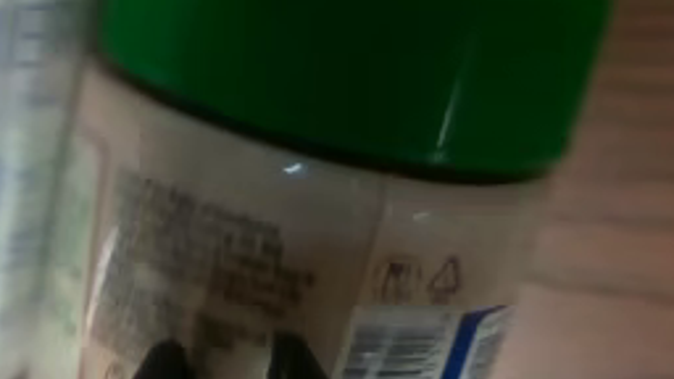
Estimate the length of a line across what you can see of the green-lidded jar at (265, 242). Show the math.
Real size ≈ 5.9 cm
Edges: (61, 192), (511, 302)
Size in the image = √((511 - 61)² + (302 - 192)²) = 463 px
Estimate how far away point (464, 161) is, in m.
0.09
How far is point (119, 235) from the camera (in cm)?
10.3
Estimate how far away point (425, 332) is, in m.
0.10
